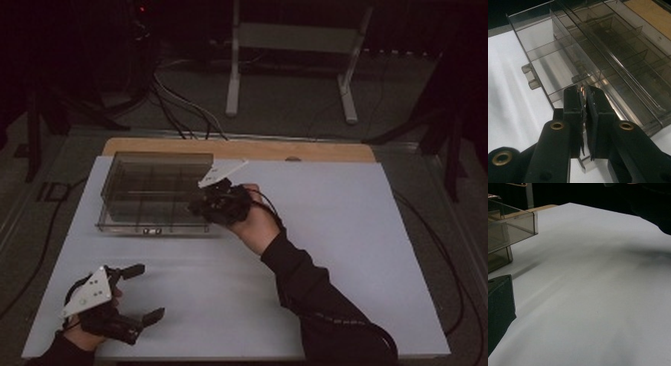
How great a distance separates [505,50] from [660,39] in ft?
0.91

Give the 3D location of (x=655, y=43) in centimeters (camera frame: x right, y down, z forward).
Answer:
(11.9, -7.6, 27.1)

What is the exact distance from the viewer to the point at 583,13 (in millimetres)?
280

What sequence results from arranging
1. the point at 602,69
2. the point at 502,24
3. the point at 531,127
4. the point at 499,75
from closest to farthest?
the point at 602,69
the point at 531,127
the point at 499,75
the point at 502,24

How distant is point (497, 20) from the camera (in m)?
1.11

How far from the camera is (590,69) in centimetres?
20.8

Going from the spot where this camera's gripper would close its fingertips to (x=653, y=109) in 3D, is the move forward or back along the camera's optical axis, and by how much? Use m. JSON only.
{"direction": "forward", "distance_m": 0.031}

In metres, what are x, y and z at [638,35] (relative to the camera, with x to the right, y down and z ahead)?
(0.097, -0.093, 0.284)

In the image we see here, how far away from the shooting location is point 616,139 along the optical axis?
6.8 centimetres

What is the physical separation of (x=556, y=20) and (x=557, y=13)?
0.01 meters

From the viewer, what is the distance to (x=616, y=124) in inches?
2.88

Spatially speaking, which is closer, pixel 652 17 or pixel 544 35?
pixel 544 35

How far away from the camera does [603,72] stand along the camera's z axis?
0.19 meters

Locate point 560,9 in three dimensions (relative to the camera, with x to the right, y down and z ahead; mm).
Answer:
(-28, -123, 246)

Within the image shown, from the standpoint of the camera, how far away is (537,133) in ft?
0.76

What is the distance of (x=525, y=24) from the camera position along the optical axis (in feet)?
0.80

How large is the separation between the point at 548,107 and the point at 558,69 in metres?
0.08

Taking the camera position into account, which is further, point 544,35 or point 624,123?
point 544,35

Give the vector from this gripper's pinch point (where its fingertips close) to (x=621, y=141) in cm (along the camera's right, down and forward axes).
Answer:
(1.7, 1.2, -4.9)

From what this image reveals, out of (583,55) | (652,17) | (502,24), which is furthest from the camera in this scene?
(502,24)

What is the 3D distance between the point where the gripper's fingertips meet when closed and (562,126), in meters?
0.04

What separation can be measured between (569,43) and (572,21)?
31mm

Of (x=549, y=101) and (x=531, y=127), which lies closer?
(x=549, y=101)

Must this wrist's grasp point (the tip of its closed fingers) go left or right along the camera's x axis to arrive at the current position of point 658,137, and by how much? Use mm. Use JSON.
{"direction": "right", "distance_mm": 109}

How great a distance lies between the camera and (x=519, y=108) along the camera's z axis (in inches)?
9.94

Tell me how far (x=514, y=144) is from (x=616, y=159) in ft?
0.62

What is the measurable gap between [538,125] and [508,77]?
0.357ft
